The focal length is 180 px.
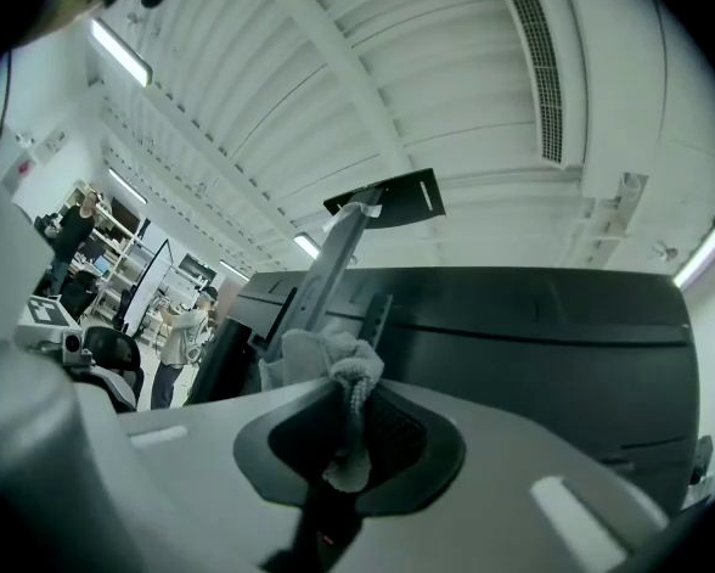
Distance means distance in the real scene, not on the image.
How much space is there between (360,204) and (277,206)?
2.323m

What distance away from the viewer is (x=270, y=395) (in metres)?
0.073

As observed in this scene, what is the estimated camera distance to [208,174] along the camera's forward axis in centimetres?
188.2

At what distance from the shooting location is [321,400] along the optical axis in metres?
0.078

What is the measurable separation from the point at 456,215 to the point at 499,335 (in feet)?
5.343

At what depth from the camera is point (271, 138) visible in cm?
130.4

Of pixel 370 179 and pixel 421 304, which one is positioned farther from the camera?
pixel 370 179

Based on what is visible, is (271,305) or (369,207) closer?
(369,207)

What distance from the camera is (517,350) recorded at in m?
0.160

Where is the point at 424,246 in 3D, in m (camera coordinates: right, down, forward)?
(0.718, -0.427, 1.864)

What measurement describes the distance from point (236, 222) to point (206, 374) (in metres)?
3.459

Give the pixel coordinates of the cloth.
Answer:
[331, 364]

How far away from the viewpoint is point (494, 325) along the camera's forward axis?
19.3 cm

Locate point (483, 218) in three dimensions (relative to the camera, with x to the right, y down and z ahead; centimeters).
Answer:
(110.3, -59.9, 137.4)

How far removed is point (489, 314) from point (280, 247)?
132.70 inches

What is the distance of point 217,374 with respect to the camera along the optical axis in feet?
0.705

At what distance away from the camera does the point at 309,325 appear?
0.693 feet

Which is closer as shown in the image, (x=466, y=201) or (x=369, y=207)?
(x=369, y=207)
